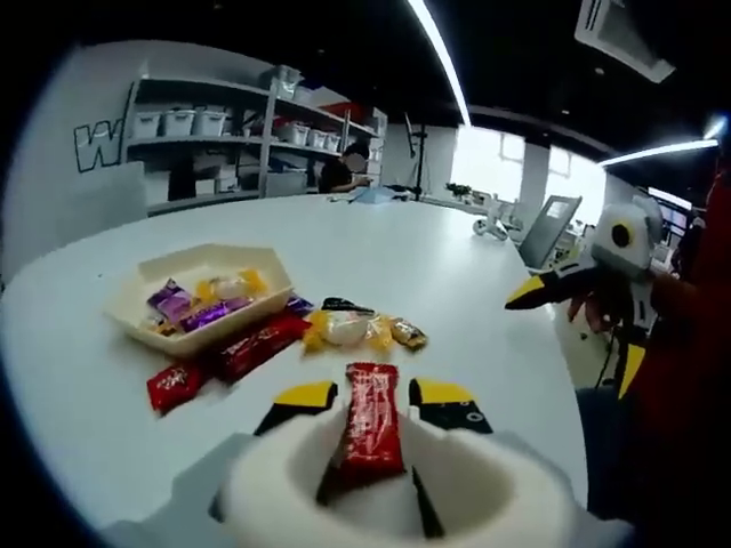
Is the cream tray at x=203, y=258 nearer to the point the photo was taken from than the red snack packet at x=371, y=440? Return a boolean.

false

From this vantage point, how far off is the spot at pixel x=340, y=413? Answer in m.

Close to 0.090 m.

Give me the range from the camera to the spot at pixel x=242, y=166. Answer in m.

2.424 m.

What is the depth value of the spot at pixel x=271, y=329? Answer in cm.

Its depth is about 17.0 cm.

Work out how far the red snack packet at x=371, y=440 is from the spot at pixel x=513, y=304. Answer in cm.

Roughly 20.3 cm in a straight line.

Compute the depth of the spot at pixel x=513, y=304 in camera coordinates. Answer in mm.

It's roughly 225 mm from the lens.

